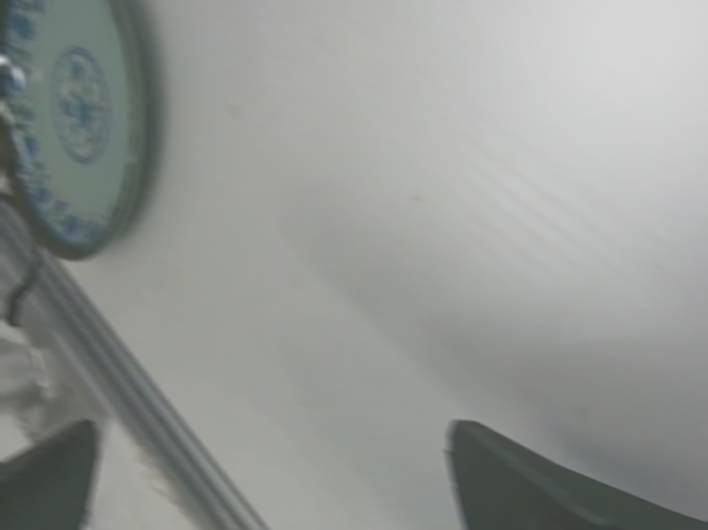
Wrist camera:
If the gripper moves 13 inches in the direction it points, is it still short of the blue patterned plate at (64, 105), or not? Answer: No.
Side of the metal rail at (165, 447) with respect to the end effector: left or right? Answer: Going by the photo, left.
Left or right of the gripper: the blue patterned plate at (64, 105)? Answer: The blue patterned plate at (64, 105)? left.
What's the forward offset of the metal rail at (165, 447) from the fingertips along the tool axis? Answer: The metal rail at (165, 447): 3.4 inches.
